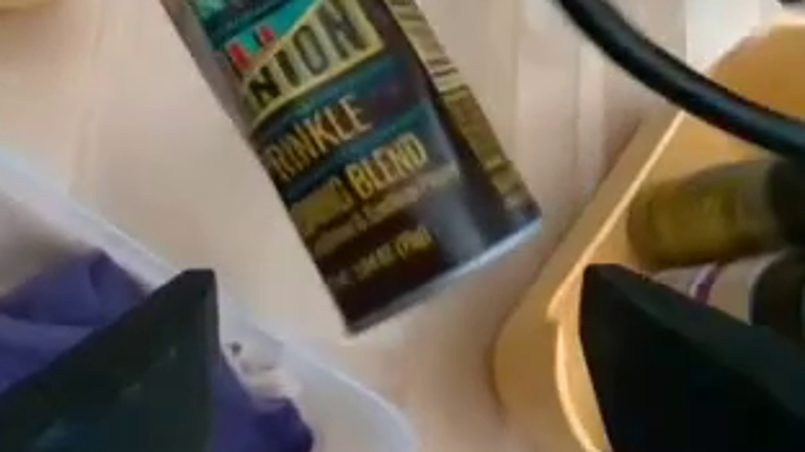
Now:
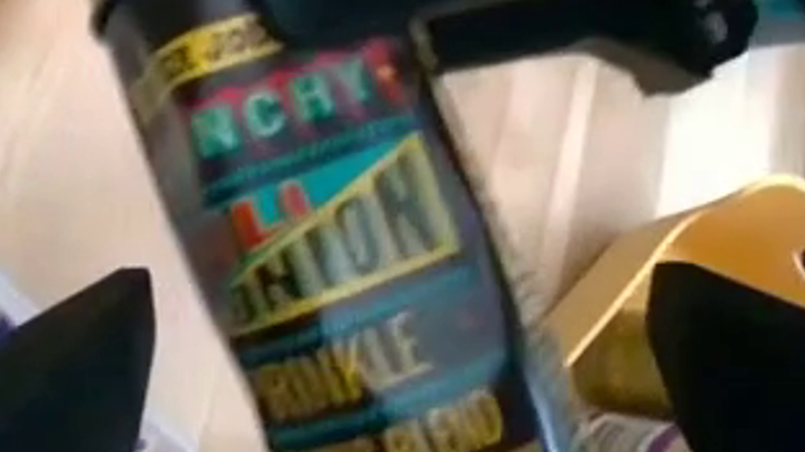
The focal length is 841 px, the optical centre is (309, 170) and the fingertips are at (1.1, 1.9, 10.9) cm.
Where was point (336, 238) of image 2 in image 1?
[297, 54]
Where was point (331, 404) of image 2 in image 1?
[311, 160]
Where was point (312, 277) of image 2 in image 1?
[285, 81]
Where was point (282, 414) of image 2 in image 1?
[286, 176]
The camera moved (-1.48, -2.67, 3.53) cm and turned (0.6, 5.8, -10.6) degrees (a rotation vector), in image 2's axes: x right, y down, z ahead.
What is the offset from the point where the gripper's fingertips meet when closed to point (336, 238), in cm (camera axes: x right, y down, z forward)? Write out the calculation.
Same point in image 1: (297, 54)
Lens distortion: small
Without the rotation = (297, 54) rotated by (-0.6, -5.8, 10.6) degrees = (233, 54)
Disparity in y = 54 − 238 = -184 px
Pixels from centre = 54 − 170 = -116 px
Depth = (focal length × move down − pixels from centre × move ahead) ÷ disparity = (841 × (-2.67) − (-116) × 3.53) ÷ (-184) = (-2245.47 − (-409.48)) ÷ (-184) = -1835.99 ÷ (-184) = 10.0 cm
Right of the camera = (x − centre x) × depth ÷ focal length = (336 − 309) × 10.0 ÷ 841 = 0.3 cm
Down from the camera = (y − centre y) × depth ÷ focal length = (238 − 170) × 10.0 ÷ 841 = 0.8 cm
Offset = (right, down, depth) − fingertips = (0.3, 0.8, 10.0) − (1.1, 1.9, 10.9) = (-0.8, -1.1, -0.9) cm
Would the fingertips close on that exact spot? maybe
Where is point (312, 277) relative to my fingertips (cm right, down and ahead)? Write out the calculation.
Same point in image 1: (285, 81)
Lens distortion: small
Without the rotation = (285, 81) rotated by (-0.6, -5.8, 10.6) degrees = (216, 78)
Disparity in y = 78 − 277 = -199 px
Pixels from centre = 78 − 170 = -92 px
Depth = (focal length × move down − pixels from centre × move ahead) ÷ disparity = (841 × (-2.67) − (-92) × 3.53) ÷ (-199) = (-2245.47 − (-324.76)) ÷ (-199) = -1920.71 ÷ (-199) = 9.7 cm
Right of the camera = (x − centre x) × depth ÷ focal length = (312 − 309) × 9.7 ÷ 841 = 0.0 cm
Down from the camera = (y − centre y) × depth ÷ focal length = (277 − 170) × 9.7 ÷ 841 = 1.2 cm
Offset = (right, down, depth) − fingertips = (0.0, 1.2, 9.7) − (1.1, 1.9, 10.9) = (-1.1, -0.7, -1.2) cm
Would the fingertips close on that exact spot? maybe
